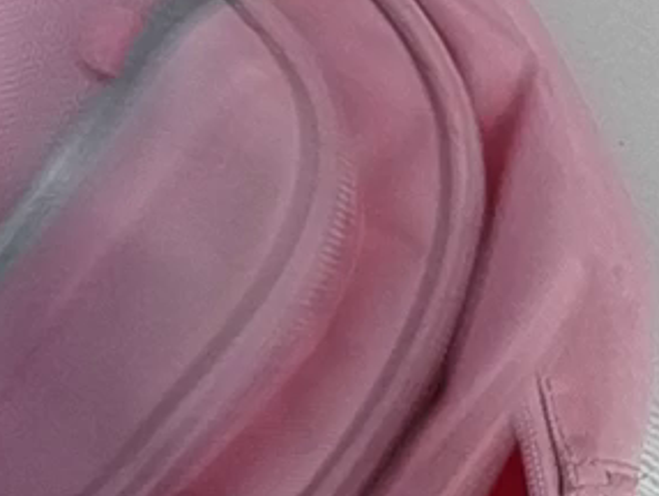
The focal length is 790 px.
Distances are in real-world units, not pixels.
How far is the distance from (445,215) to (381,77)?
3.6cm

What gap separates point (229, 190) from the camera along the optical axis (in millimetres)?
165

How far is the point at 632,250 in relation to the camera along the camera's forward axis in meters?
0.226

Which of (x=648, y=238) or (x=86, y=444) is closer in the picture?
(x=86, y=444)

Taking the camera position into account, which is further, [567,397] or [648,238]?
[648,238]

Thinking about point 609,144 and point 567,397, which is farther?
point 609,144

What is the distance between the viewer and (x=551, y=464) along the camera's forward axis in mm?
160

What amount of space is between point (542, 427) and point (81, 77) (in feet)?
0.438

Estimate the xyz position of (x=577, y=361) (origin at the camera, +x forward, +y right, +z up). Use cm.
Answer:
(16.8, 5.5, -2.5)

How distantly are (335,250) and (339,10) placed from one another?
6.2cm

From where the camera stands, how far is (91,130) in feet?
0.578

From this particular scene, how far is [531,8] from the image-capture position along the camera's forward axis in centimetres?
24.8

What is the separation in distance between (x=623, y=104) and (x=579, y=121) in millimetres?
16

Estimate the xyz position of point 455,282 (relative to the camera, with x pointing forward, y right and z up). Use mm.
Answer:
(168, 27, -7)

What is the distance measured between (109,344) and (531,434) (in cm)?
9.2

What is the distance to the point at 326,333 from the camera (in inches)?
6.41

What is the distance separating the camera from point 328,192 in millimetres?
166

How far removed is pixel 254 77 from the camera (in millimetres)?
171

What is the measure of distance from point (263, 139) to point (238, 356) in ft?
0.152

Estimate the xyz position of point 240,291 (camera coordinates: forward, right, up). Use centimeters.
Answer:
(16.0, -1.8, -0.9)

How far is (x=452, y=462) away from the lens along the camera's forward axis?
6.12 inches
